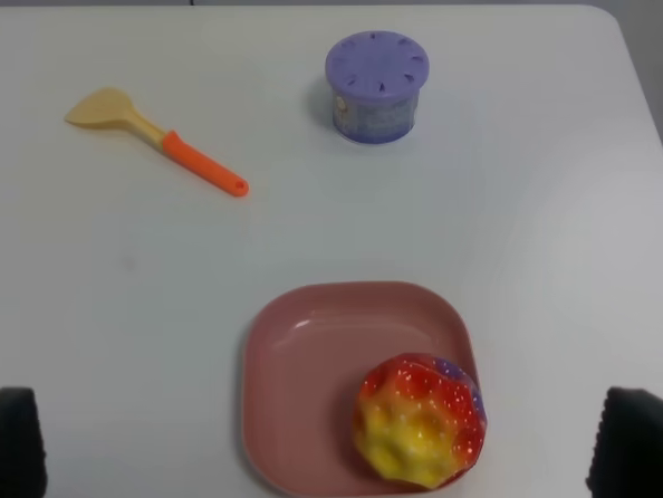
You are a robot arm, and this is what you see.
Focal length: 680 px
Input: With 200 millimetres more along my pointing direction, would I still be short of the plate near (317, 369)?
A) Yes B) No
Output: A) Yes
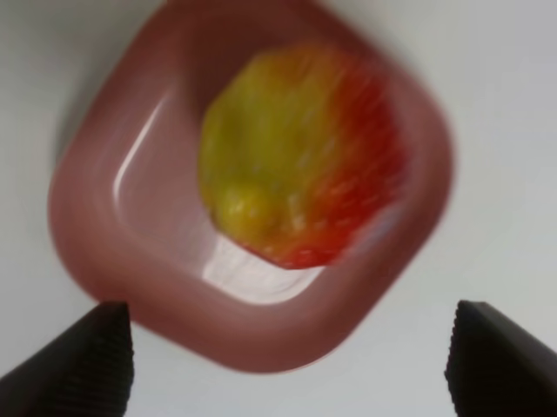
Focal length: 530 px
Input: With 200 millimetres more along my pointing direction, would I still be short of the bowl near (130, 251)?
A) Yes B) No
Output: B) No
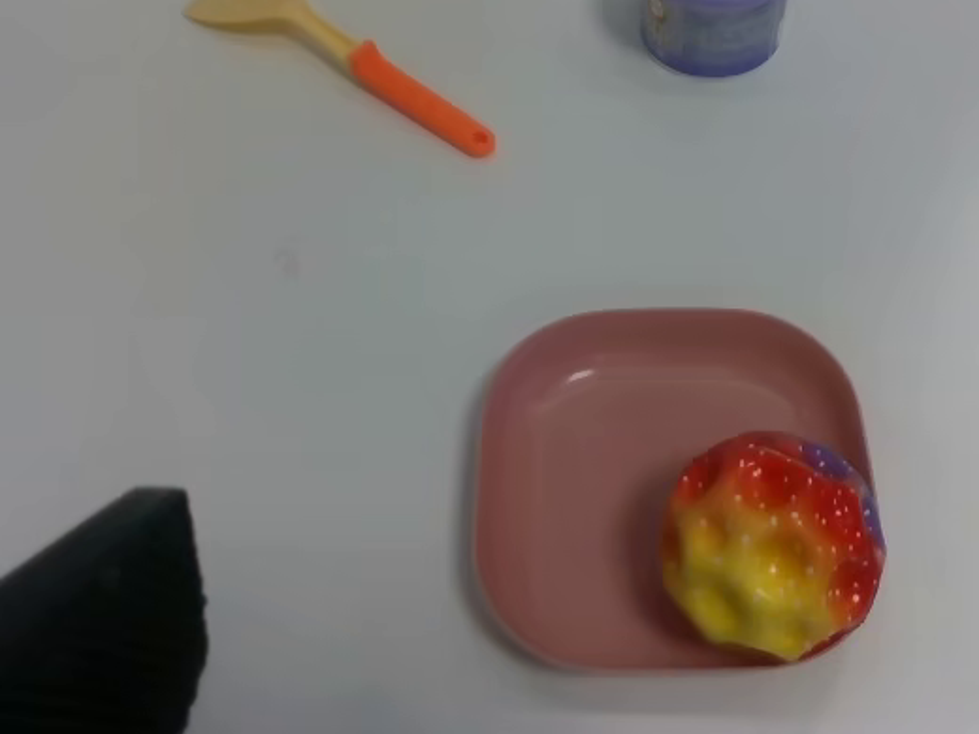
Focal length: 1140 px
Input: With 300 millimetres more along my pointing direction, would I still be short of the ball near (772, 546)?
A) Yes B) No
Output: B) No
